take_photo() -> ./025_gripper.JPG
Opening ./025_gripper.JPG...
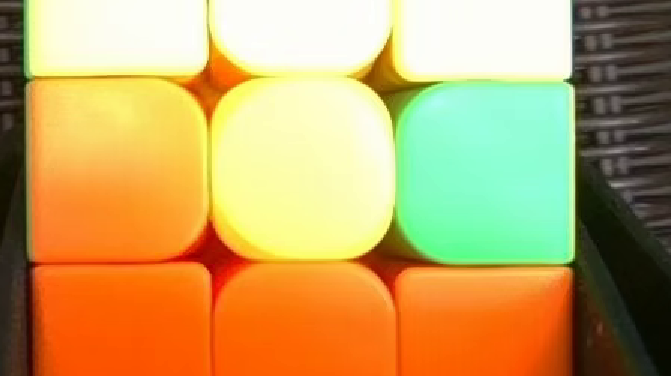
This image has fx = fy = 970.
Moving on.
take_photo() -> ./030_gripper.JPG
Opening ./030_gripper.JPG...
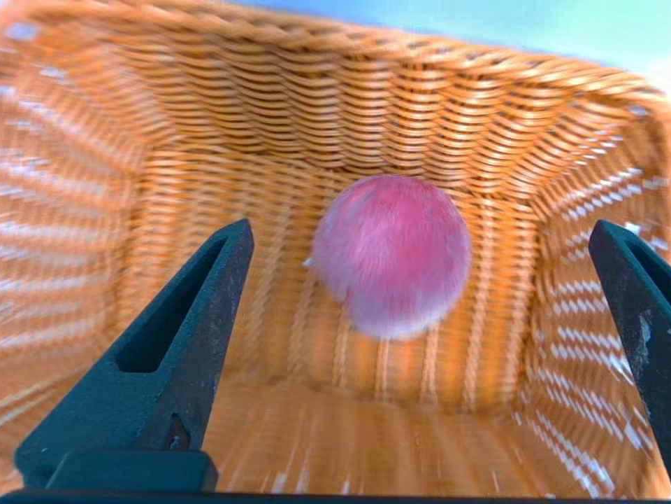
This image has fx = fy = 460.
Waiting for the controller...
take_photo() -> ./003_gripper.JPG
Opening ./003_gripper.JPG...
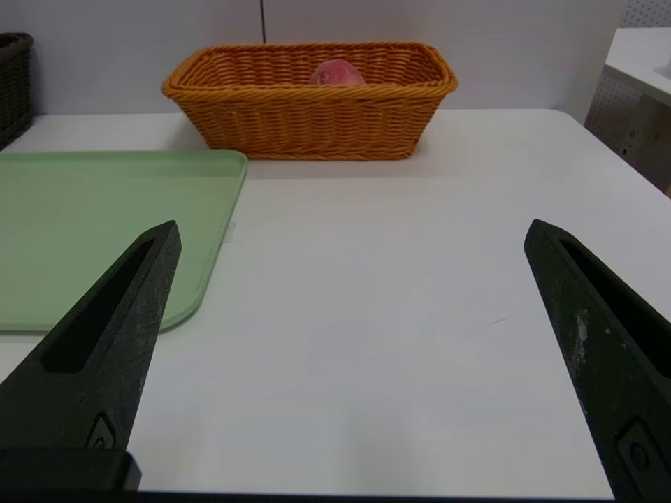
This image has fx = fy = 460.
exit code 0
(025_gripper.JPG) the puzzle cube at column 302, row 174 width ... 2.0 cm
